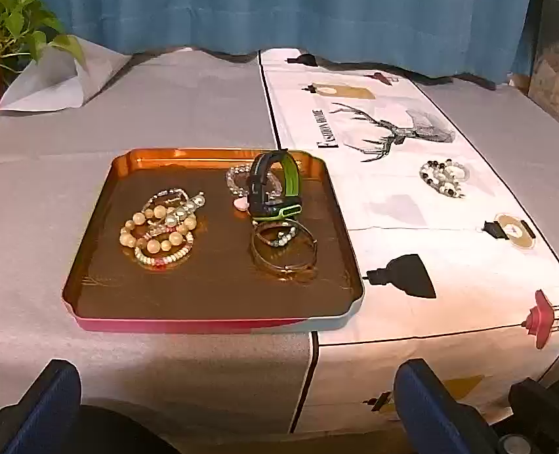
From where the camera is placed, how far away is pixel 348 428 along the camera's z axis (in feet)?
1.330

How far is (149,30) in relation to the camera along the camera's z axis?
2.384 ft

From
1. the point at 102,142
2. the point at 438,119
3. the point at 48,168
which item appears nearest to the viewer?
the point at 48,168

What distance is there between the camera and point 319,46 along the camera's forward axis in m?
0.776

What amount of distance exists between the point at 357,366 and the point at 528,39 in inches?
37.23

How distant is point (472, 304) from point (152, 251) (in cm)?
30.5

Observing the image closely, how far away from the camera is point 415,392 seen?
0.325 feet

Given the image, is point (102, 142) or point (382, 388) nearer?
point (382, 388)

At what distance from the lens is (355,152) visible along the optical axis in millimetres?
537

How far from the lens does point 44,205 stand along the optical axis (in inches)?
16.16

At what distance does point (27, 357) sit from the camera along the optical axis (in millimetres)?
278

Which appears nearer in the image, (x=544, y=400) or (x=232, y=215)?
(x=544, y=400)

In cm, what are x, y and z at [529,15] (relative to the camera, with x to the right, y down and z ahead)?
(62.6, -52.1, 75.5)

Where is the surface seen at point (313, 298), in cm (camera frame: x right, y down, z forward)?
(2.9, 6.1, 34.0)

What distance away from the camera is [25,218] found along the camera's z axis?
39.1cm

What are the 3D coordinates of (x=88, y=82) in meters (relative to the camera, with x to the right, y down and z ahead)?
(-0.330, -0.260, 0.625)

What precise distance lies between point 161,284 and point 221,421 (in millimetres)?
147

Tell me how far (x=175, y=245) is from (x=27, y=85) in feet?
1.611

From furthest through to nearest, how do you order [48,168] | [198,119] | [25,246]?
[198,119] → [48,168] → [25,246]

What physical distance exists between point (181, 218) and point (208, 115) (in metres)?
0.264

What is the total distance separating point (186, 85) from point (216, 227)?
40.0 cm

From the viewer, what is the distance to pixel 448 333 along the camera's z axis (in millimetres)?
321

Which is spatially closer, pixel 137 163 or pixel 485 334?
pixel 485 334
